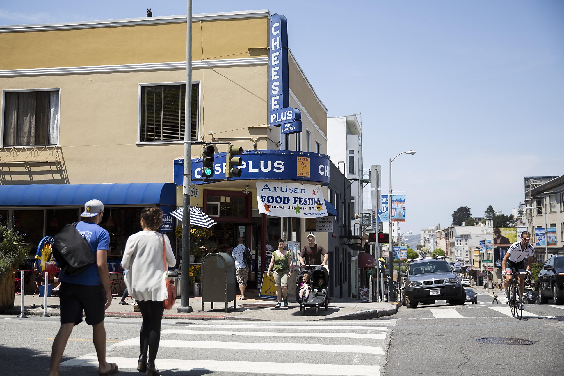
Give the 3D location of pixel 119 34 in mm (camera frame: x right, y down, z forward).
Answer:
(-5687, -5362, 19213)

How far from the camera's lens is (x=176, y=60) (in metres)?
18.7

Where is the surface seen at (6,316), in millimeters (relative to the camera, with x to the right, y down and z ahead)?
(-6431, 2995, 12862)

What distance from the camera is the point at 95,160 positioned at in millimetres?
18988

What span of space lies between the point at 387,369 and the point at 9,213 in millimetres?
16795

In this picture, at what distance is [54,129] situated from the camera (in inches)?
770

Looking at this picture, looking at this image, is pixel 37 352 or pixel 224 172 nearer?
pixel 37 352

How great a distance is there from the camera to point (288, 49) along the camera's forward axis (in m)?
19.5

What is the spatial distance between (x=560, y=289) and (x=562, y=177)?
42.9 metres

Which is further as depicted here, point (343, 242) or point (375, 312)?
point (343, 242)

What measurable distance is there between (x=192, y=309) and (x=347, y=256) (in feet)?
78.5

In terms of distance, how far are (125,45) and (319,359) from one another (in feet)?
50.3

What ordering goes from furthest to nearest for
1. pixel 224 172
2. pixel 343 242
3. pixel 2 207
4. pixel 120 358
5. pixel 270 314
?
1. pixel 343 242
2. pixel 2 207
3. pixel 224 172
4. pixel 270 314
5. pixel 120 358

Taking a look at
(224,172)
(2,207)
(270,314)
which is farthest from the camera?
(2,207)

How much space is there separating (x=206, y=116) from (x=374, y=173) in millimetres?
27496

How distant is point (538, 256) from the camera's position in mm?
63772

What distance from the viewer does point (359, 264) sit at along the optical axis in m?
40.7

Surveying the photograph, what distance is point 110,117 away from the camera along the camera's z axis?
62.4ft

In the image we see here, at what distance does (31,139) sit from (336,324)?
541 inches

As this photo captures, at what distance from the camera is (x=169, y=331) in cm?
950

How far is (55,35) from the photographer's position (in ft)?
64.2

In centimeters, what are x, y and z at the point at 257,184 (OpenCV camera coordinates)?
(-75, -11, 1673)

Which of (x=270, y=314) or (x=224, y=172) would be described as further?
(x=224, y=172)
